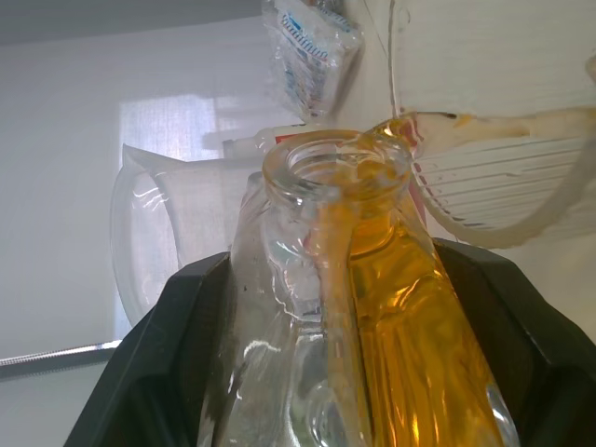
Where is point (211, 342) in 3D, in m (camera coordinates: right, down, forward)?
(-0.017, 0.024, 0.075)

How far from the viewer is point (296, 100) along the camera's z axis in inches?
22.63

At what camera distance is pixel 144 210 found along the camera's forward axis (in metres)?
0.31

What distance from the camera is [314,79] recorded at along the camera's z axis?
485 millimetres

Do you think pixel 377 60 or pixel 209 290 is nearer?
pixel 209 290

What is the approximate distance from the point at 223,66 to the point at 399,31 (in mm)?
641

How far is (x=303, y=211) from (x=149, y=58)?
35.94 inches

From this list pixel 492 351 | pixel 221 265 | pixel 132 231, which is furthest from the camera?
pixel 132 231

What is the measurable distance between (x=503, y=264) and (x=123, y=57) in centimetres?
96.3

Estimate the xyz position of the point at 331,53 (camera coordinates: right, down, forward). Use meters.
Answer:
(0.039, -0.196, 0.418)

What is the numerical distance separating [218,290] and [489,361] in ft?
0.19

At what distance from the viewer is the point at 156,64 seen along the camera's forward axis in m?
0.84

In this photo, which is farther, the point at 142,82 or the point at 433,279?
the point at 142,82

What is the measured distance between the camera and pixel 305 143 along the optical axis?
102mm

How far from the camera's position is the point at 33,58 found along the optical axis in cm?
82.1

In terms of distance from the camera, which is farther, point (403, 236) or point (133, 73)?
point (133, 73)

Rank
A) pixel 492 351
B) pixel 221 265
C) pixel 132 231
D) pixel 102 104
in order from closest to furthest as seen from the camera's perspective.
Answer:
pixel 492 351 < pixel 221 265 < pixel 132 231 < pixel 102 104

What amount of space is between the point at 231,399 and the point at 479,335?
0.165 feet

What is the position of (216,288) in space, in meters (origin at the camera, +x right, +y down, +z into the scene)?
(-0.018, 0.014, 0.083)

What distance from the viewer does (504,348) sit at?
6.6 cm

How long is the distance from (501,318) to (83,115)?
93.5cm

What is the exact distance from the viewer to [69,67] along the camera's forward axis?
2.699ft

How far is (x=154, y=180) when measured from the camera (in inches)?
12.87
